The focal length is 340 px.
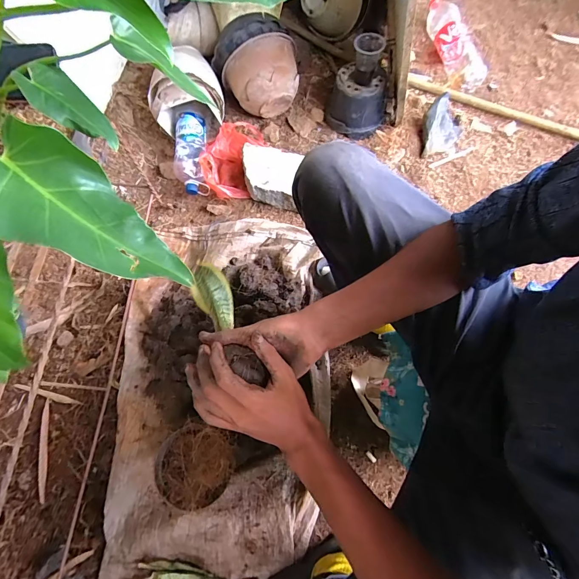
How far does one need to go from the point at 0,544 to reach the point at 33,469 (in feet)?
0.483

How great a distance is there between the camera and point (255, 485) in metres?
0.720

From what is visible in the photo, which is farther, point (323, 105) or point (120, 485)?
point (323, 105)

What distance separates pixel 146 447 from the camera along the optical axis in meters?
0.729

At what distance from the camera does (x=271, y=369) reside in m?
0.364

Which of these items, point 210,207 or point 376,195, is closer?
point 376,195

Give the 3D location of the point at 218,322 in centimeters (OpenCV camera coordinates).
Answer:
(-9.6, 4.4, 45.7)

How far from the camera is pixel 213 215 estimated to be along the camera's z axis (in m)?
0.935

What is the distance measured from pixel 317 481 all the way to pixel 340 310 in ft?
0.587

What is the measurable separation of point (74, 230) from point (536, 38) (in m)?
1.415

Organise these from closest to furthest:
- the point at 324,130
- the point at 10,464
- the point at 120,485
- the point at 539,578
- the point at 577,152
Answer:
the point at 577,152
the point at 539,578
the point at 120,485
the point at 10,464
the point at 324,130

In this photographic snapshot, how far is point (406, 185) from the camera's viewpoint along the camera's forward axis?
43.5 cm

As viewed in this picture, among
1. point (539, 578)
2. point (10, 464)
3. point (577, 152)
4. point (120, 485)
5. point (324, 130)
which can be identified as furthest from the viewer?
point (324, 130)

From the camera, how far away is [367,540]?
304 mm

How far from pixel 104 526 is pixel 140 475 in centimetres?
11.2

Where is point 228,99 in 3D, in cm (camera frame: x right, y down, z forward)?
(-18.3, -56.9, 101.3)

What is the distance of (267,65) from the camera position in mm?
879

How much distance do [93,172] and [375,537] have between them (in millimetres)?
413

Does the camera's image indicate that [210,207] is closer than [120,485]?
No

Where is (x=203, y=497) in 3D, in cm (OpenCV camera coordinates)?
(-15.7, 37.9, 61.7)

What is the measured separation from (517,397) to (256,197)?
757 millimetres

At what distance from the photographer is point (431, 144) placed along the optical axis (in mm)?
932

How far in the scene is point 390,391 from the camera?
65.0 cm
